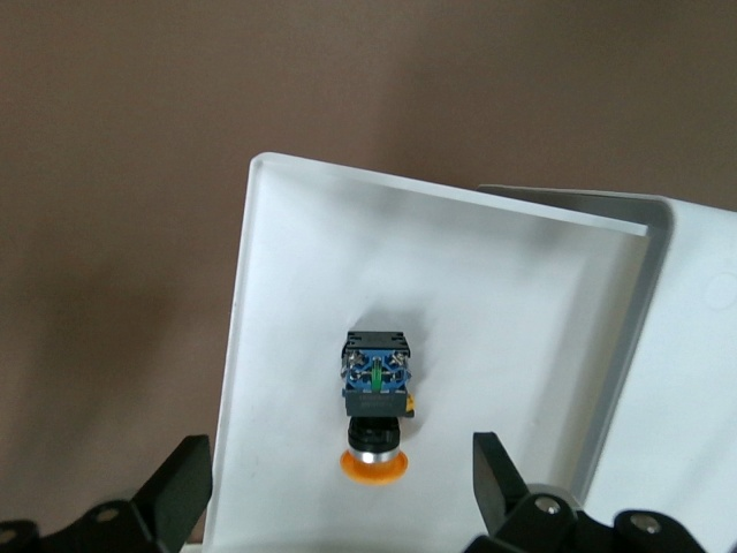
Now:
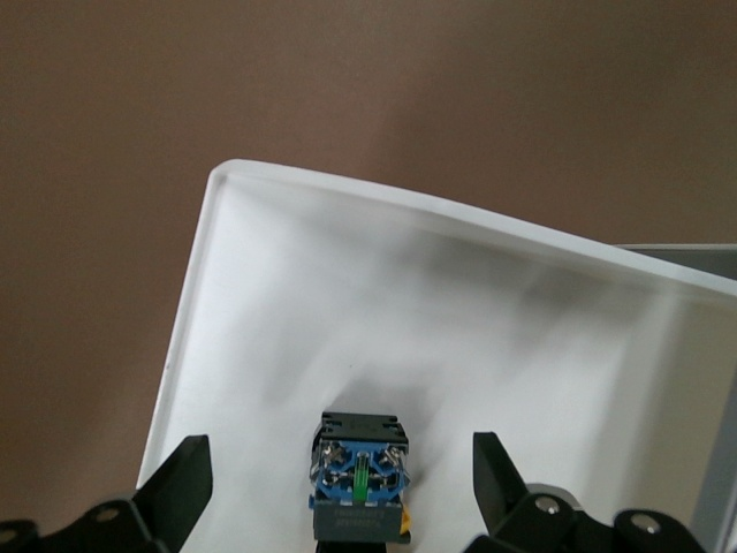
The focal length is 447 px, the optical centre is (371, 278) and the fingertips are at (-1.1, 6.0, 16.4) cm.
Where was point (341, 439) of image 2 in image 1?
[360, 349]
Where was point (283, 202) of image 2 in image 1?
[310, 179]
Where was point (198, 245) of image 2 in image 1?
[247, 216]
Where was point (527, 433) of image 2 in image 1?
[504, 340]
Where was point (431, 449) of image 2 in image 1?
[430, 355]
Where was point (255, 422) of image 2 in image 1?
[300, 340]
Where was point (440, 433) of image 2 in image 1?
[437, 343]
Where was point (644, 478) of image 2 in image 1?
[594, 372]
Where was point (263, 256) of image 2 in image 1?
[297, 220]
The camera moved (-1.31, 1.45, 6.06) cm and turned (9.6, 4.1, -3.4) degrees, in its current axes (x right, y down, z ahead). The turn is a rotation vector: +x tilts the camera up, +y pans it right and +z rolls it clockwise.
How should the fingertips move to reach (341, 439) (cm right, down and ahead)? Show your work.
In image 1: (360, 349)
Lens distortion: small, but the shift is too small to rely on once the turn is undone
Estimated depth: about 16.7 cm
Right of the camera = (x - centre x) * depth / focal length = (341 - 371) * 16.7 / 447 = -1.1 cm
Down from the camera = (y - centre y) * depth / focal length = (439 - 278) * 16.7 / 447 = 6.0 cm
From the fingertips = (right, down, depth) - fingertips = (-1.1, 6.0, 16.7) - (-1.1, 6.0, 16.4) = (0.0, 0.0, 0.3) cm
Between the fingers? yes
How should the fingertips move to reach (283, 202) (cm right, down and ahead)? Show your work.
In image 1: (310, 179)
Lens distortion: small
Corrected for the turn = (310, 179) rotated by (-9.6, -4.1, 3.4) degrees = (283, 250)
Disparity in y = 250 - 202 = 48 px
Pixels from centre = 250 - 278 = -28 px
Depth = (focal length * move down - pixels from centre * move ahead) / disparity = (447 * 1.45 - (-28) * 6.06) / 48 = (648.15 - (-169.68)) / 48 = 817.83 / 48 = 17.0 cm
Right of the camera = (x - centre x) * depth / focal length = (283 - 371) * 17.0 / 447 = -3.3 cm
Down from the camera = (y - centre y) * depth / focal length = (202 - 278) * 17.0 / 447 = -2.9 cm
From the fingertips = (right, down, depth) - fingertips = (-3.3, -2.9, 17.0) - (-1.1, 6.0, 16.4) = (-2.2, -8.9, 0.6) cm
Between the fingers? no
